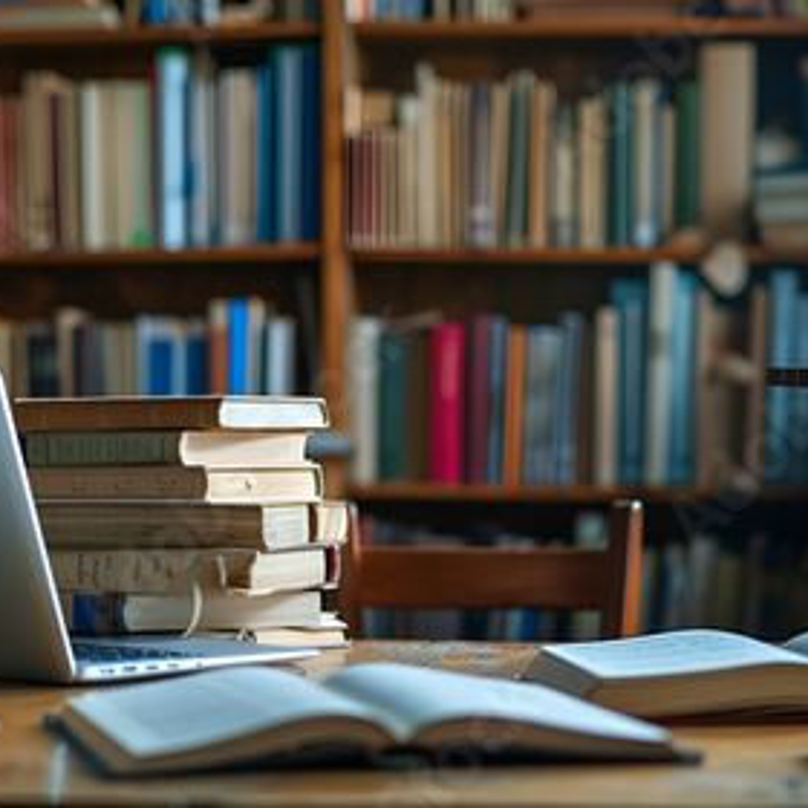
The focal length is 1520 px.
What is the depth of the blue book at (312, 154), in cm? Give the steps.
Edge pixels: (312, 44), (310, 240)
Real size ≈ 33.7 cm
Size in pixels = sqrt((312 - 310)^2 + (240 - 44)^2) = 196 px
Distance = focal length * real size / size in pixels = 1520 * 33.7 / 196 = 261.3 cm
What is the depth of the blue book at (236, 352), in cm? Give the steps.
Edge pixels: (238, 298), (238, 395)
Real size ≈ 16.8 cm
Size in pixels = 395 - 298 = 97 px
Distance = focal length * real size / size in pixels = 1520 * 16.8 / 97 = 263.3 cm
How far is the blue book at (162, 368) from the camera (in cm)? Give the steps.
Edge pixels: (161, 334), (159, 395)
Real size ≈ 10.7 cm
Size in pixels = sqrt((161 - 159)^2 + (395 - 334)^2) = 61 px
Distance = focal length * real size / size in pixels = 1520 * 10.7 / 61 = 266.6 cm
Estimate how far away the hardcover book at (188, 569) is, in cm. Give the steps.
Edge pixels: (53, 572), (336, 569)
Real size ≈ 21.8 cm
Size in pixels = sqrt((336 - 53)^2 + (572 - 569)^2) = 283 px
Distance = focal length * real size / size in pixels = 1520 * 21.8 / 283 = 117.1 cm
